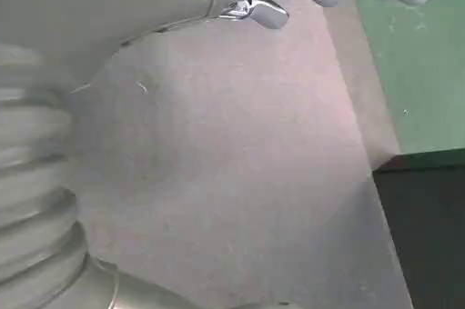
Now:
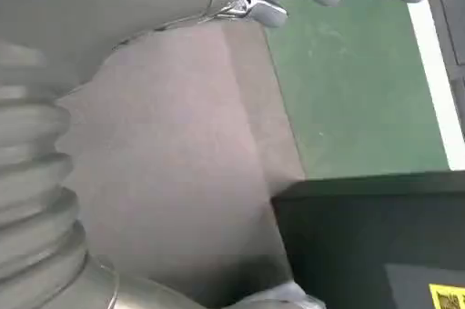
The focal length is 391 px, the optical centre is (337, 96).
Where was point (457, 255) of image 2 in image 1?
out of view
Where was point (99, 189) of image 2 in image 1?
[223, 154]
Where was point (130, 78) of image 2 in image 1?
[243, 43]
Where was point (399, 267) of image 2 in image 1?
out of view
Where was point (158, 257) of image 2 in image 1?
[278, 227]
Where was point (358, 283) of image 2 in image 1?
out of view
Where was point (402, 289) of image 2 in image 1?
out of view
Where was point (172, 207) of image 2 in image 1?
[287, 176]
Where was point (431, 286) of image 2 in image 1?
out of view
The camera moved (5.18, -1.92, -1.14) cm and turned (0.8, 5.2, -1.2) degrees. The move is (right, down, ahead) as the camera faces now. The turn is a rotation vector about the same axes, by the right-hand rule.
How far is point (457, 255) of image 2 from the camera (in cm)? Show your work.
Match in image 1: out of view, so can't triangulate
Depth by eye ≈ 22.6 cm
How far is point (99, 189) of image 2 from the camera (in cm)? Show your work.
Match in image 1: (223, 154)
Lens distortion: small
Without the rotation = (223, 154) rotated by (-0.8, -5.2, 1.2) degrees = (182, 159)
Parallax in x = 182 - 99 = 83 px
Pixels from centre = 182 - 337 = -155 px
Depth = (focal length * move right - pixels from centre * move ahead) / parallax = (391 * 5.18 - (-155) * (-1.14)) / 83 = (2025.38 - 176.7) / 83 = 1848.68 / 83 = 22.3 cm
